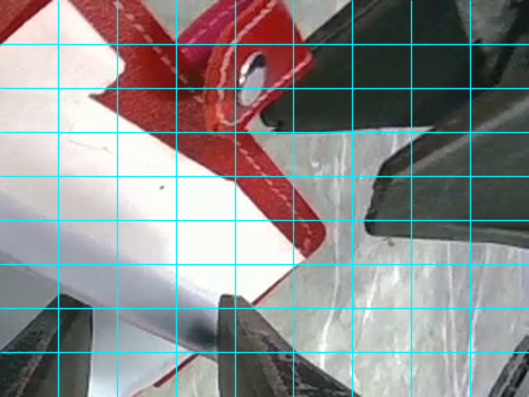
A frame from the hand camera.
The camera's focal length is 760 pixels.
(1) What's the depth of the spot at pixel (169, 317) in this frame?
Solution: about 15.1 centimeters
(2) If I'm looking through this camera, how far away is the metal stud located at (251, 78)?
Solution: about 13.4 centimeters
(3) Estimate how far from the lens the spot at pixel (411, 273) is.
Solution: about 36.4 centimeters
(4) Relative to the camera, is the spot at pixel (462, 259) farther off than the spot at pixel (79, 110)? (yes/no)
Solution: yes
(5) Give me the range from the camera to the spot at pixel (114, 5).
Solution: about 12.8 centimeters
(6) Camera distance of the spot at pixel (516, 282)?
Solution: about 50.5 centimeters
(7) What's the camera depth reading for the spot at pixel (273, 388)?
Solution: about 9.8 centimeters
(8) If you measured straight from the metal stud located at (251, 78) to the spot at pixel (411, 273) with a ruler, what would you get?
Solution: about 24.7 centimeters
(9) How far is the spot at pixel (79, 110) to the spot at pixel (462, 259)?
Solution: about 32.6 centimeters
